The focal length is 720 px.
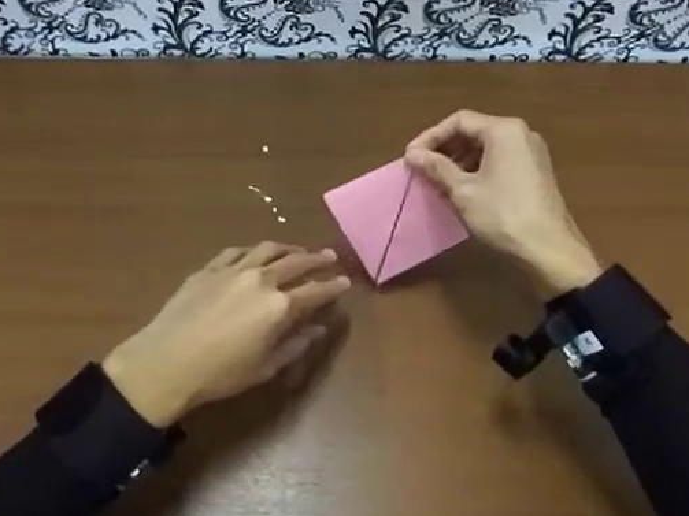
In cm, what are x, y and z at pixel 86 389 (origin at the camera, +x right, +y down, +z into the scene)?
(-17.0, 8.7, 46.8)

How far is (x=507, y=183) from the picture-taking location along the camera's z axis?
1.745ft

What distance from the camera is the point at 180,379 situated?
1.553 ft

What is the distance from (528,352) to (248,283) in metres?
0.209

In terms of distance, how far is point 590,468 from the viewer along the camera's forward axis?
59.2 centimetres

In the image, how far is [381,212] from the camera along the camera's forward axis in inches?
24.67

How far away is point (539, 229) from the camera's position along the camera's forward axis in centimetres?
51.9

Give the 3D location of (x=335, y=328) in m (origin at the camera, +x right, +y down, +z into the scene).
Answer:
(-0.009, 0.062, 0.639)

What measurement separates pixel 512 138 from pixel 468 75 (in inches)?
14.55

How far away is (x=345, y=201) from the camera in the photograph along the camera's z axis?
62.7 centimetres

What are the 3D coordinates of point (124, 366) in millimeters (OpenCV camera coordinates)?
(-146, 72, 472)

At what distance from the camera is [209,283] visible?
1.688ft

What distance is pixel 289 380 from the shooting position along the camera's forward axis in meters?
0.615

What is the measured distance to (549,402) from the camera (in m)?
0.617
